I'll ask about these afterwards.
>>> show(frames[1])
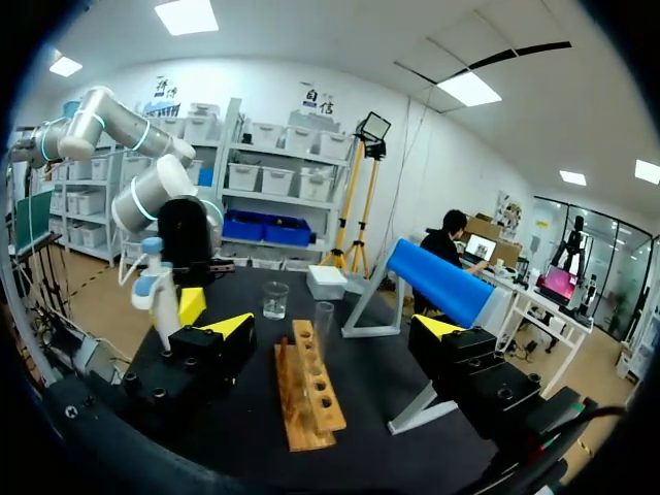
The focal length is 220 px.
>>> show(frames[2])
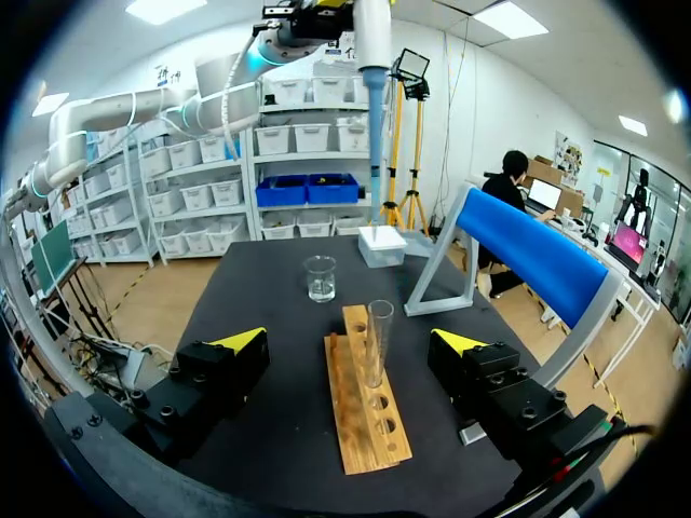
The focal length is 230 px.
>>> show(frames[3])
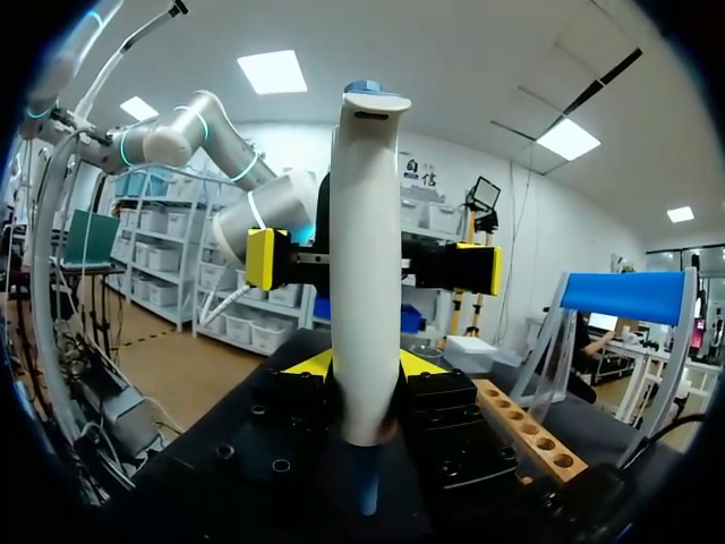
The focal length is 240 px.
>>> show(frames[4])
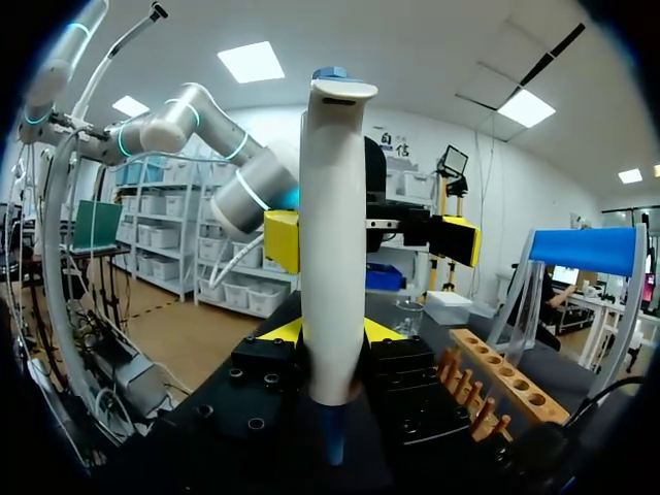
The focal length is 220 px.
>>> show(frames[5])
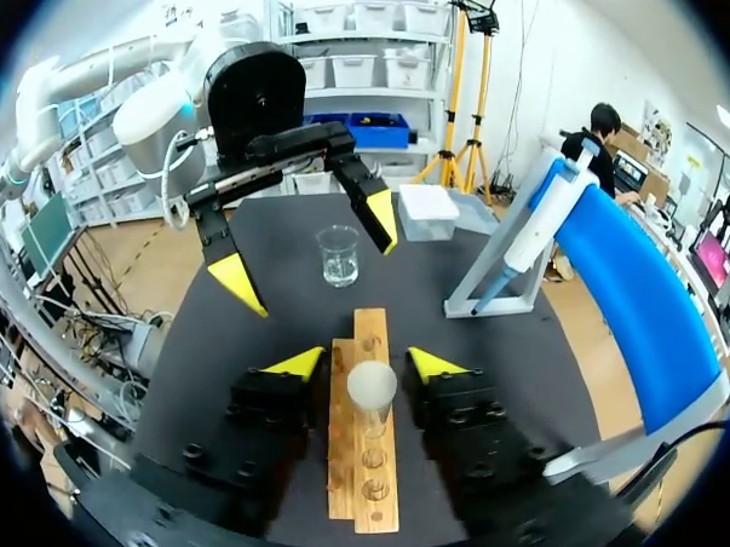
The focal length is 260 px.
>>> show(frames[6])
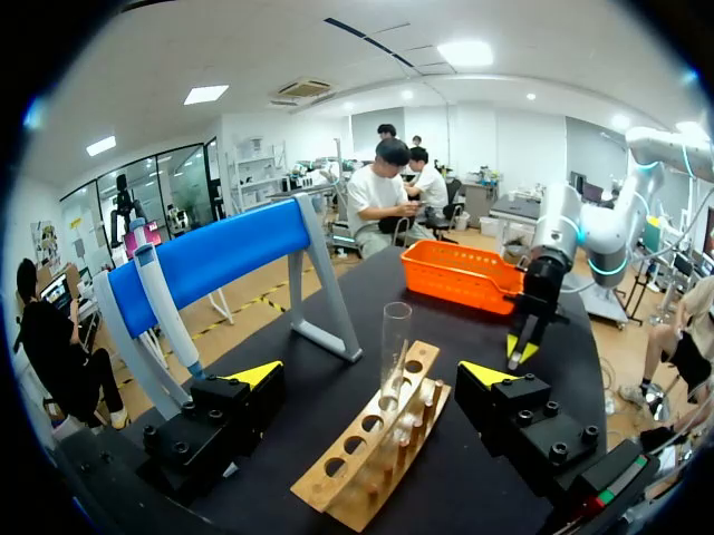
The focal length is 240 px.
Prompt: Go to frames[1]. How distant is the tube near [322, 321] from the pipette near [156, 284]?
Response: 0.6 ft

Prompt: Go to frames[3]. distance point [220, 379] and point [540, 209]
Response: 12.6 ft

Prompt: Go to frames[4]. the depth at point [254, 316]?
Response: 6.9 ft

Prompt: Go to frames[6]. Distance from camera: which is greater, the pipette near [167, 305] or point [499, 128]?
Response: Point [499, 128]

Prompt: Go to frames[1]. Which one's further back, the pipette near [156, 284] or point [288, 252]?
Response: Point [288, 252]

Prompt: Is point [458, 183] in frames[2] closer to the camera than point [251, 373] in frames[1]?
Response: Nope

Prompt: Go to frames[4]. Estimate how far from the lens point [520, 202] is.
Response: 7.3 ft

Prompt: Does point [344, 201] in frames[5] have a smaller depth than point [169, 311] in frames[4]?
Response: Yep

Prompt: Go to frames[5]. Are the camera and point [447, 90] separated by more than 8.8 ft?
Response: Nope

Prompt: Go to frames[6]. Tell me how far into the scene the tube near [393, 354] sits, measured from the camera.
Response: 0.6 ft

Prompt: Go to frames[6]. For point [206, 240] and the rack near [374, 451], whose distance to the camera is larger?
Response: Point [206, 240]

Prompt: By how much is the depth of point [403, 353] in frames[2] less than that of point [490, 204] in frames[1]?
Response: 9.6 ft

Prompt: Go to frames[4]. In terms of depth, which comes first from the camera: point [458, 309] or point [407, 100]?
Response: Point [458, 309]

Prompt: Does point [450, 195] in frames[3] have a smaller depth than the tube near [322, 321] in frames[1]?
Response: Nope

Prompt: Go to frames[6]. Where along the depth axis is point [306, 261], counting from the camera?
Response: 9.2 ft

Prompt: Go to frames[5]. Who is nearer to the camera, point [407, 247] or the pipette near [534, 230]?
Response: The pipette near [534, 230]

